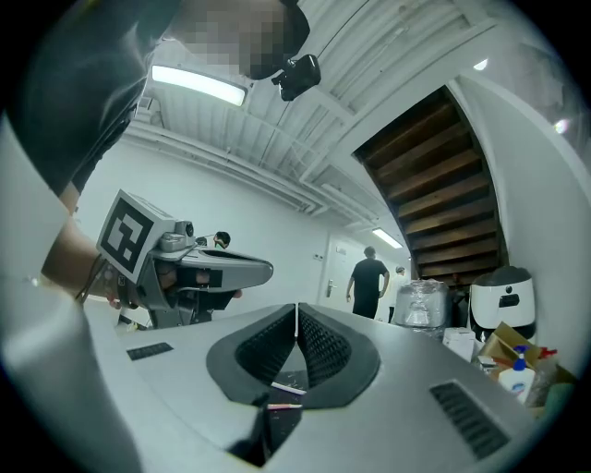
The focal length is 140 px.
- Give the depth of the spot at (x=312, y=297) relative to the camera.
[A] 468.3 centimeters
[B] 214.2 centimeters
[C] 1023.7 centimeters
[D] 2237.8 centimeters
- B
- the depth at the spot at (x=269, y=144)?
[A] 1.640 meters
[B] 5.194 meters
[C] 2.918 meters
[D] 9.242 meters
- A
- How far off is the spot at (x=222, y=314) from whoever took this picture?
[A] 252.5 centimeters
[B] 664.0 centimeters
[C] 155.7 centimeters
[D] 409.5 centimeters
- C
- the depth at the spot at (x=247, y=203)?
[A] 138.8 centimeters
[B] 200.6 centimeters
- B
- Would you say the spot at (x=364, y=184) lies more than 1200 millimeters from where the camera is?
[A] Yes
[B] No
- A
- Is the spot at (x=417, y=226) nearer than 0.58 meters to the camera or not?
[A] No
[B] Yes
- A
